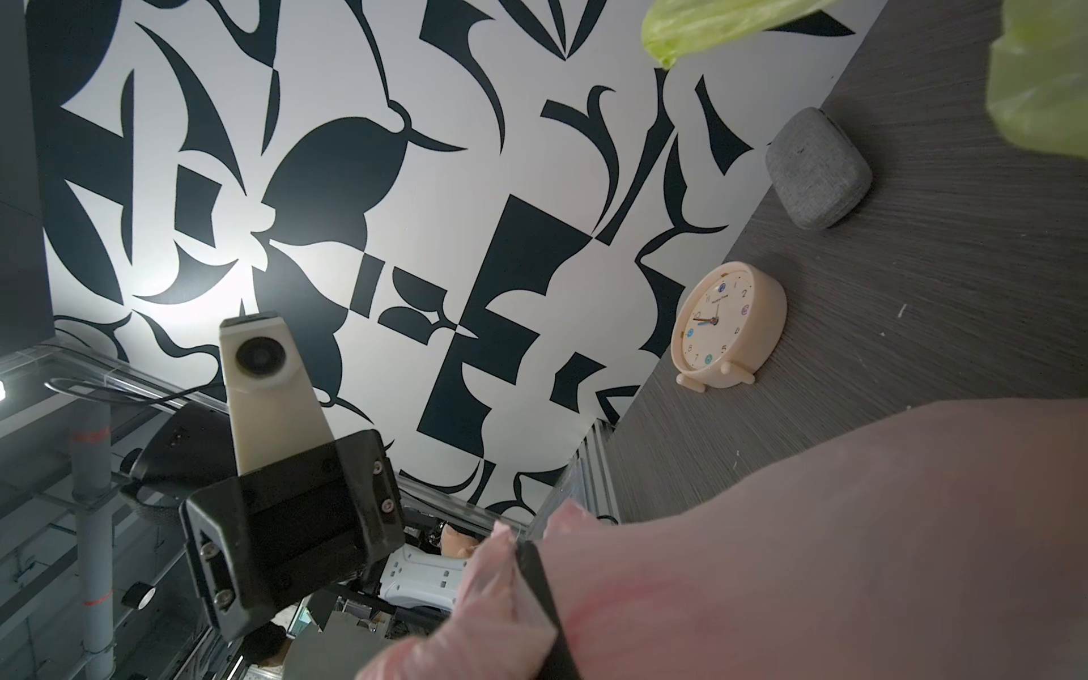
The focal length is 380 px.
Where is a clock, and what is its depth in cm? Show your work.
Pixel: (726, 322)
Edge pixels: (698, 392), (756, 268)
Apparent size = √((756 - 698)² + (392 - 268)²) = 137 px
Actual size ≈ 13.7 cm
Depth = focal length × actual size / apparent size = 380 × 13.7 / 137 = 38.0 cm
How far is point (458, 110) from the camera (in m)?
0.505
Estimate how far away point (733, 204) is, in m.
0.542
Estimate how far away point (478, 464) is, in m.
0.734
